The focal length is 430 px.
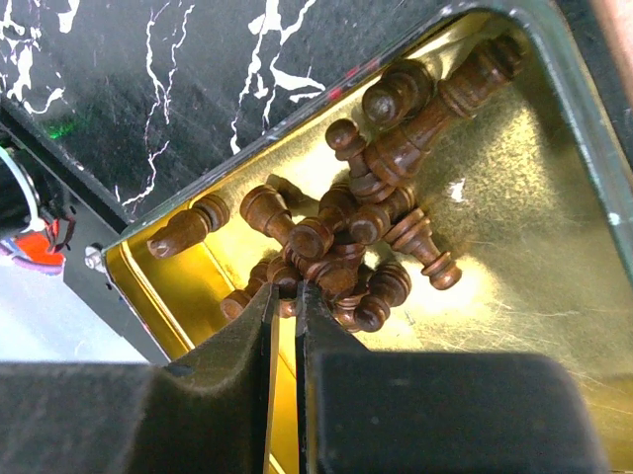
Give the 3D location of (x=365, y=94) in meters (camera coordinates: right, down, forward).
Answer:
(0.013, -0.037, 0.111)

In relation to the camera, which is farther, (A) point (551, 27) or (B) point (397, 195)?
(B) point (397, 195)

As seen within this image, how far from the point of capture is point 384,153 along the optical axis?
0.13 m

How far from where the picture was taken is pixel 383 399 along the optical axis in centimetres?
3.2

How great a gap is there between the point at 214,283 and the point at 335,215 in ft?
0.29

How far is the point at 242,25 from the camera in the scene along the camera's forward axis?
0.15 m

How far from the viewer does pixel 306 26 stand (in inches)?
5.59

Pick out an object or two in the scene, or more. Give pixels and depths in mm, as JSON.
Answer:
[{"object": "gold tray", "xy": [533, 276], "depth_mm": 140}]

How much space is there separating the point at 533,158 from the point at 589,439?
0.11 metres

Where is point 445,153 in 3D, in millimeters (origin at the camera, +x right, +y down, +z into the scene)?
(40, -26, 135)

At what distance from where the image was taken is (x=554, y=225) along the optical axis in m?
0.13

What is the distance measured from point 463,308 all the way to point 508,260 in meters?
0.03

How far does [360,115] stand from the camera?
0.436 ft

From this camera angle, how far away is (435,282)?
0.462 ft

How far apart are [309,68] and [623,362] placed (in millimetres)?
142

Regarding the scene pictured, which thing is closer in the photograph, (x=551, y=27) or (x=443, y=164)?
(x=551, y=27)

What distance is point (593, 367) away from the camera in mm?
144

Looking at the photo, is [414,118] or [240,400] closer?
[240,400]
